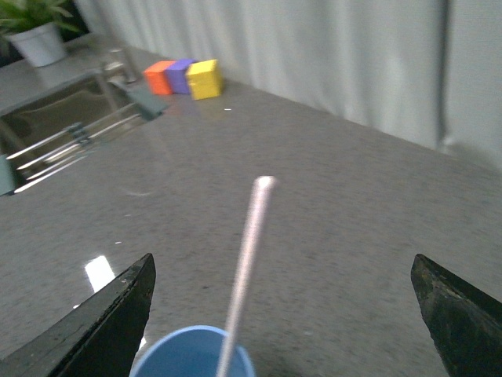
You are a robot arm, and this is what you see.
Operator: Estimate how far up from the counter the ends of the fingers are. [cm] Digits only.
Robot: 20.7
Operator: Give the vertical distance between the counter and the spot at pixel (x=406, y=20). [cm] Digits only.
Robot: 15.6
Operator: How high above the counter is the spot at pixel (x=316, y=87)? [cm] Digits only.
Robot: 4.0
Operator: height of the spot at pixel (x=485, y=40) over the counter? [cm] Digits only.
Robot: 14.4
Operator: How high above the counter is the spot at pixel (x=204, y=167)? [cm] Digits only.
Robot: 0.0
